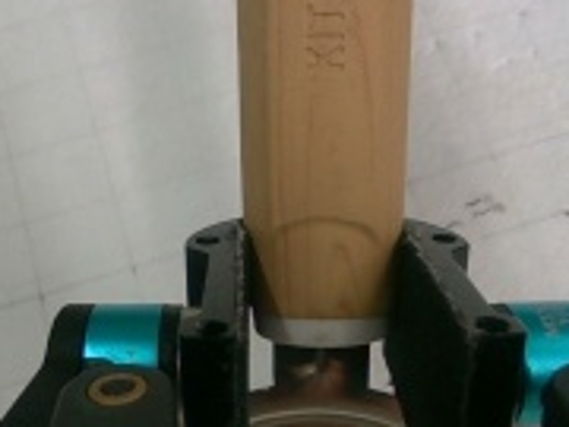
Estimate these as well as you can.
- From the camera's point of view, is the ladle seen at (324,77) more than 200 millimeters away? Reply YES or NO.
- NO
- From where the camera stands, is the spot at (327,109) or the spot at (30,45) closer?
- The spot at (327,109)
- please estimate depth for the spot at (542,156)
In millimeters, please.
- 179 millimeters
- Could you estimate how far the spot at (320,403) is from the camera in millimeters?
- 97 millimeters
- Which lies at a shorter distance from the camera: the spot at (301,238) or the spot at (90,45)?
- The spot at (301,238)
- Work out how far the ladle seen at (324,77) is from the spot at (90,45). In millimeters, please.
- 113 millimeters
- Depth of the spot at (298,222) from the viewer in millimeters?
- 100 millimeters
